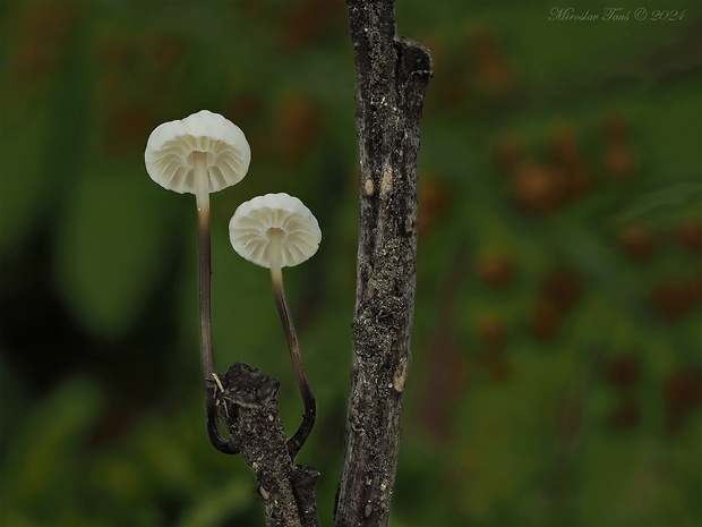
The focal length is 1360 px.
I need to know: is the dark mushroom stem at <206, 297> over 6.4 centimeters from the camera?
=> Yes
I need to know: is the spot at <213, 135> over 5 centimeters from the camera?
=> Yes
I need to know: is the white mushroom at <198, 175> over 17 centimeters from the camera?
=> No
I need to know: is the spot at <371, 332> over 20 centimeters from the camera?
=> No
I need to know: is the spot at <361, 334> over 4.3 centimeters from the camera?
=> Yes
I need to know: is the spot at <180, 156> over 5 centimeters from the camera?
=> Yes
